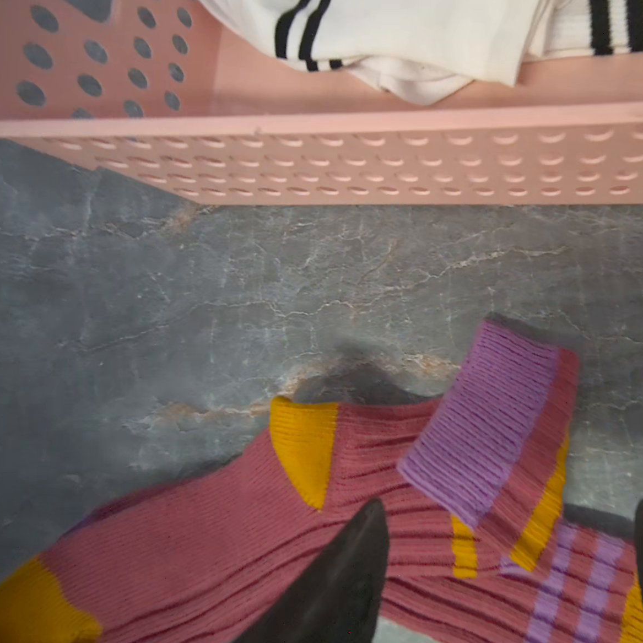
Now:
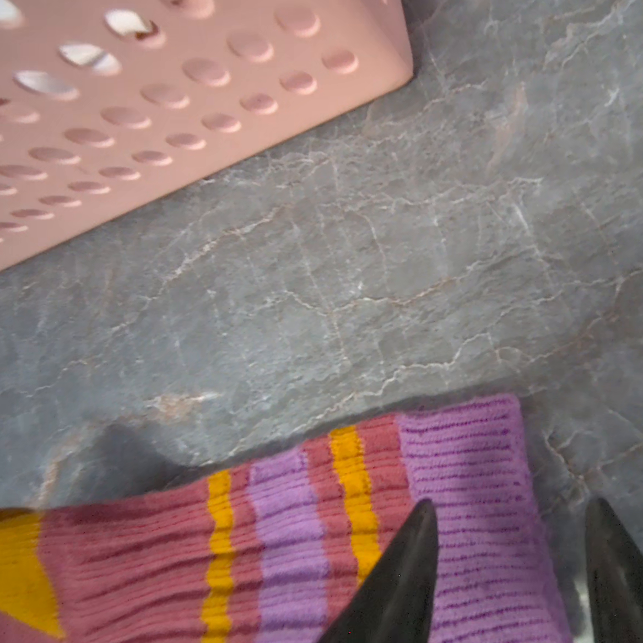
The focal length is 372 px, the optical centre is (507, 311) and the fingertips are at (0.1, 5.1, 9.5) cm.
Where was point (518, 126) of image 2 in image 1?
out of view
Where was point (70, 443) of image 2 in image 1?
[318, 367]
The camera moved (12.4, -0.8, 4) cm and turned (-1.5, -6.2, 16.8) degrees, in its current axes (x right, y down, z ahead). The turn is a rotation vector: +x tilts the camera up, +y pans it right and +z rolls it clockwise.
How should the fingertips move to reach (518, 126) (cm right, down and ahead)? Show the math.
In image 1: out of view, so can't triangulate
Depth ~ 11.8 cm
Right of the camera ~ 0.4 cm
Down from the camera ~ -5.5 cm
Offset = (right, down, depth) - fingertips = (0.4, -5.5, 11.8) - (0.1, 5.1, 9.5) = (0.3, -10.6, 2.3) cm
Between the fingers? no
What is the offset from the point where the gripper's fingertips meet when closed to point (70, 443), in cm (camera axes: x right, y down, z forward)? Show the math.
In image 1: (318, 367)
Lens distortion: small
Without the rotation = (318, 367) rotated by (1.5, 6.2, -16.8) degrees = (388, 399)
Shift in x = 388 - 70 = 318 px
Pixels from centre = 388 - 507 = -119 px
Depth = (focal length * move right - pixels from centre * move ahead) / shift = (372 * 12.4 - (-119) * 4) / 318 = (4612.8 - (-476)) / 318 = 5088.8 / 318 = 16.0 cm
Right of the camera ~ -18.9 cm
Down from the camera ~ 5.3 cm
Offset = (right, down, depth) - fingertips = (-18.9, 5.3, 16.0) - (0.1, 5.1, 9.5) = (-19.0, 0.2, 6.5) cm
Between the fingers? no
